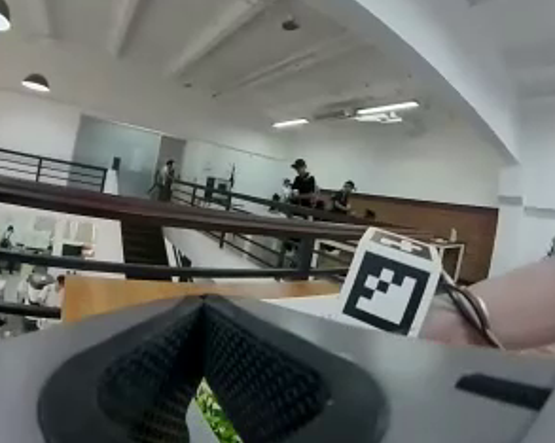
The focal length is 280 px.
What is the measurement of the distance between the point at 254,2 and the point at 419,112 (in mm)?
3867

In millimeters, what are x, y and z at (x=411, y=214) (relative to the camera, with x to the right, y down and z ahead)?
(2552, -64, 5495)

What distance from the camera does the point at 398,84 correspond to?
4.739 m

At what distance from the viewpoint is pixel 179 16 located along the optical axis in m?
3.554

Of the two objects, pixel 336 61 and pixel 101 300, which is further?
pixel 336 61

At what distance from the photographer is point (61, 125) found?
15.235 feet

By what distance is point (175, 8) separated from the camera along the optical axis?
131.50 inches

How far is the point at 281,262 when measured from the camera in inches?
131.85

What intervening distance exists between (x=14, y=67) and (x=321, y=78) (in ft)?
20.436

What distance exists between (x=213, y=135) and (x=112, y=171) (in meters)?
2.459

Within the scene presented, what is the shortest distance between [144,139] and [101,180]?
140.4 cm

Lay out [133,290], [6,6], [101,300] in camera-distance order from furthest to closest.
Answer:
1. [6,6]
2. [133,290]
3. [101,300]

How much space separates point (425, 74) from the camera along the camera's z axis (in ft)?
6.315

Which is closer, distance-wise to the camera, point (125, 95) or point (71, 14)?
point (71, 14)

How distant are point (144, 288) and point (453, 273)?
5.744 metres

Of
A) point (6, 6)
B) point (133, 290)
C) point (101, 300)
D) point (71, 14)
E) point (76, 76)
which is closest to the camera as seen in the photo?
point (101, 300)

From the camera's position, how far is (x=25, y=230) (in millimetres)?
4593

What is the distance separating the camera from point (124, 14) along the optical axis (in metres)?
3.381

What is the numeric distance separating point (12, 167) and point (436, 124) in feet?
28.087

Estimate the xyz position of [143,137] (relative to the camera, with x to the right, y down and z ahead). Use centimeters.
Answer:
(-303.0, -188.0, 579.0)

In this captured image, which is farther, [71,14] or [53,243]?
[53,243]

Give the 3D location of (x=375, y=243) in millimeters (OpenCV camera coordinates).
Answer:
(80, 19, 240)

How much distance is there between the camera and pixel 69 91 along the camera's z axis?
4.400 meters
